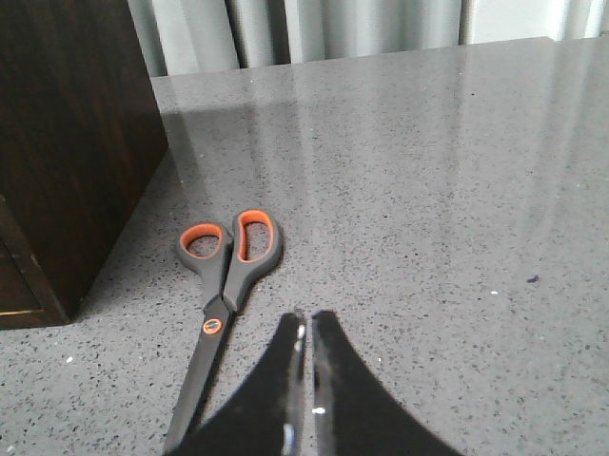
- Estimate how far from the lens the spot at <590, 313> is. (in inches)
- 10.4 in.
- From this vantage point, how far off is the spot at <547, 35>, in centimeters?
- 67.6 cm.
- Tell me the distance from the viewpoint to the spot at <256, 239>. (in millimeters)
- 351 mm.
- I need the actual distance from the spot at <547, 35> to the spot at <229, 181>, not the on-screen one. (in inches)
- 21.1 in.
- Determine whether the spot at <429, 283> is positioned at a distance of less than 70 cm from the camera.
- Yes.
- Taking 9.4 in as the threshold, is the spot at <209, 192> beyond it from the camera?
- Yes.
